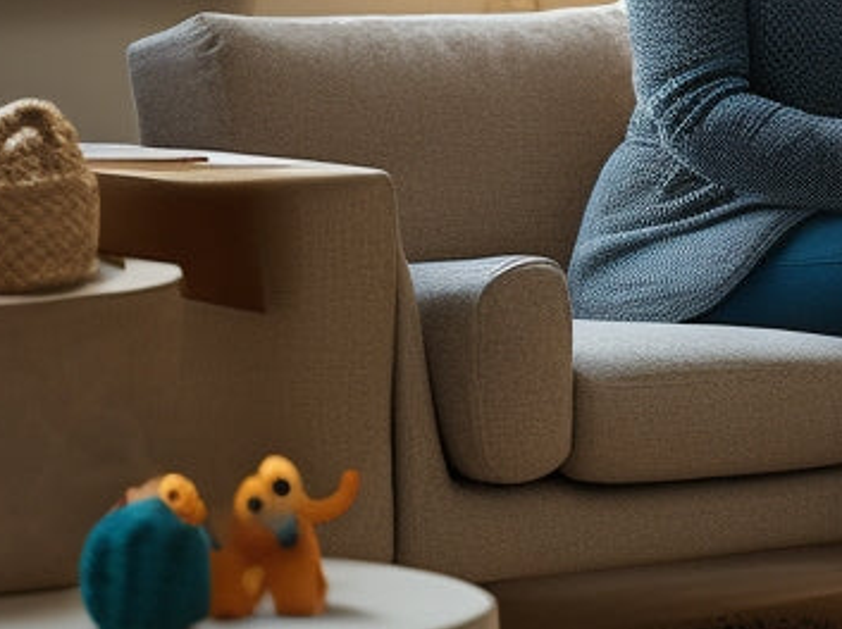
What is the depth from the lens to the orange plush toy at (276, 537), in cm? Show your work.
Edge pixels: (284, 456), (284, 616)
True size parallel to the image plane ≈ 11.8 cm
Size in pixels = 616 − 456 = 160 px
Focal length ≈ 3020 px
Depth = focal length × true size / size in pixels = 3020 × 11.8 / 160 = 222.7 cm
